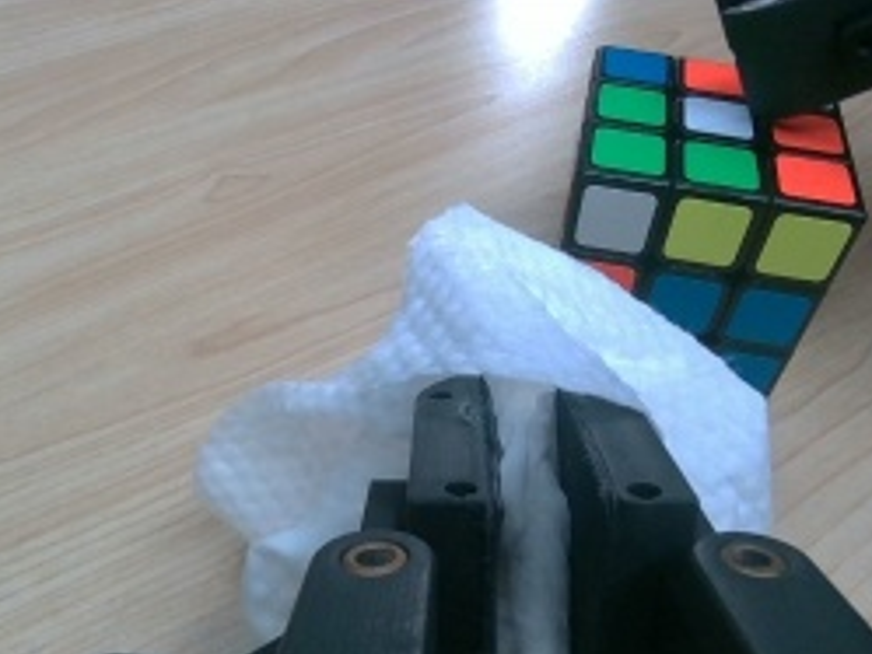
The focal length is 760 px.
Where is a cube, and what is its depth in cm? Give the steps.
Pixel: (712, 222)
Edge pixels: (579, 140), (839, 270)
Apparent size = √((839 - 579)² + (270 - 140)²) = 291 px
Physical size ≈ 5.8 cm
Distance from the camera = focal length × physical size / apparent size = 760 × 5.8 / 291 = 15.1 cm
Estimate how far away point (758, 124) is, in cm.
15.9
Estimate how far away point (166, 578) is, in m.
0.150
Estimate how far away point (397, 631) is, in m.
0.062
